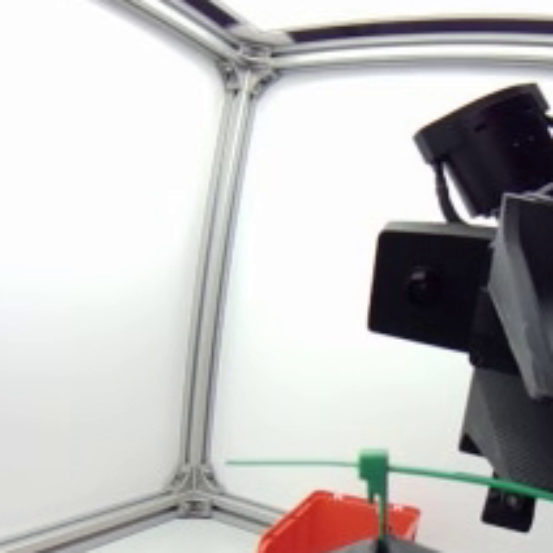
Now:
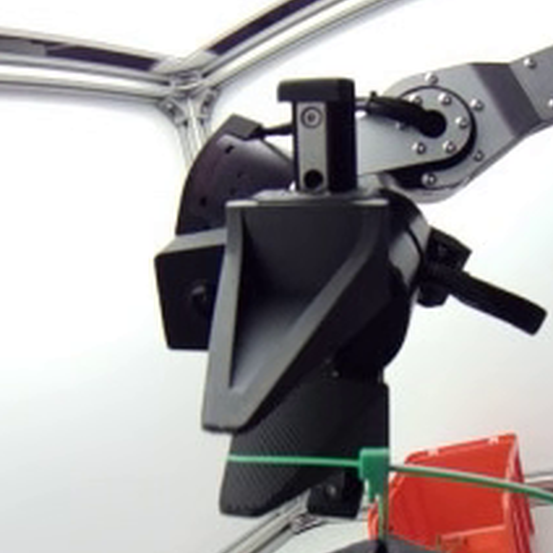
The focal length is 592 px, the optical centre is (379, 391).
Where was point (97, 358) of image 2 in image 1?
[65, 284]
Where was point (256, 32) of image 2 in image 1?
[340, 37]
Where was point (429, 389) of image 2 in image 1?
[356, 437]
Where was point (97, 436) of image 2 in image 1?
[36, 358]
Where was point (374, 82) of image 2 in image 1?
hidden
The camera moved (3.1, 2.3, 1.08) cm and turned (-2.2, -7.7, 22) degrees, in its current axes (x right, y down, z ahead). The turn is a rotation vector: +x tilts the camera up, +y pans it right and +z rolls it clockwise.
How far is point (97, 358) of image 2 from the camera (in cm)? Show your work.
Same point in image 1: (65, 284)
Lens distortion: too large to triangulate
Estimated depth ≈ 72.5 cm
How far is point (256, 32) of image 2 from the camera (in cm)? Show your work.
Same point in image 1: (340, 37)
Lens distortion: too large to triangulate
Estimated depth ≈ 82.8 cm
